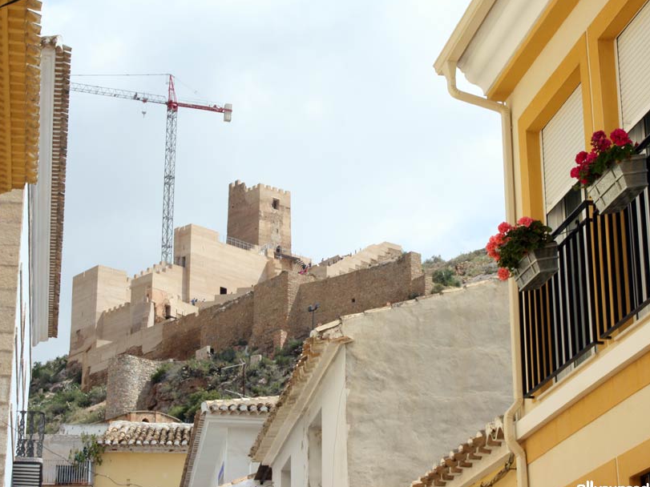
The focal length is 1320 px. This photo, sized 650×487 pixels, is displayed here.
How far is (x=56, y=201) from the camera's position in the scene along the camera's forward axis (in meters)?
16.9

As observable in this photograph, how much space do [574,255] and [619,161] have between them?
932mm

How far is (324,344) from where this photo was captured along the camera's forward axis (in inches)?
518

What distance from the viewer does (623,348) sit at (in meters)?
6.32

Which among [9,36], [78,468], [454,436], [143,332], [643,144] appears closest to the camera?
[643,144]

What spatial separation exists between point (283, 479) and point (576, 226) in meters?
9.92

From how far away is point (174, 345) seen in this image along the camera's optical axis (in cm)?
7646

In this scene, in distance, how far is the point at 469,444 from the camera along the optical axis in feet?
27.6

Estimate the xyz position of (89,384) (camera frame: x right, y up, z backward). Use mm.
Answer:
(-14263, -8563, -79564)

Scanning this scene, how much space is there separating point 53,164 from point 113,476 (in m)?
12.9

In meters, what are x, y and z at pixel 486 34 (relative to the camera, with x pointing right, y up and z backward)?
(1.03, 1.34, -8.44)

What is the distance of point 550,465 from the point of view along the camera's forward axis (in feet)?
23.8

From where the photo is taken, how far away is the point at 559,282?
726cm

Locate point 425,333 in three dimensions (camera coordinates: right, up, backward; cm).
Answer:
(103, -92, -1348)

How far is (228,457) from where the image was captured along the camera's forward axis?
19.0 meters

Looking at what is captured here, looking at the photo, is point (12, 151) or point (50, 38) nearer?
point (12, 151)

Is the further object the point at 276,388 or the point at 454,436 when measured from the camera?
the point at 276,388

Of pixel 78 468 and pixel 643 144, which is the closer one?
pixel 643 144

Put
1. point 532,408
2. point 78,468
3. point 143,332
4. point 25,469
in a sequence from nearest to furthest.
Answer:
point 532,408 → point 25,469 → point 78,468 → point 143,332

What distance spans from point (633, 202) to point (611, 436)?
3.78ft

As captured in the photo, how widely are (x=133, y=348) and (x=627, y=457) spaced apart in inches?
2928

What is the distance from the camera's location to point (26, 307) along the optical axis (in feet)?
58.1

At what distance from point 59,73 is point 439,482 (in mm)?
7178
